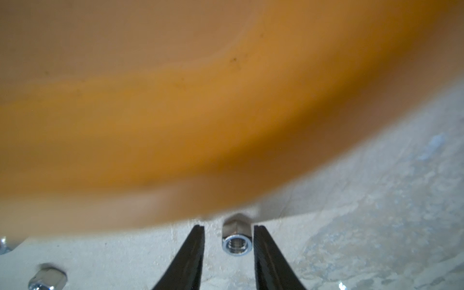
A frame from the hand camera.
[request] Tell me how far the end effector's fingertips are from the small nut @ (50, 279).
1) 14.4 centimeters 2) 41.5 centimeters 3) 70.5 centimeters 4) 24.5 centimeters
[reply] 1) 14.4 centimeters
[request] distance left right from fingers to the larger nut @ (237, 245)?
[reply] Right by 0.5 centimeters.
[request] Let me know the depth of the larger nut @ (237, 245).
1) 5.8 centimeters 2) 10.3 centimeters
[reply] 2) 10.3 centimeters
[request] On the wrist camera, does the arm need to shift up or down to be pointed dead at the larger nut @ (237, 245)?
1) up 2) down
[reply] 2) down
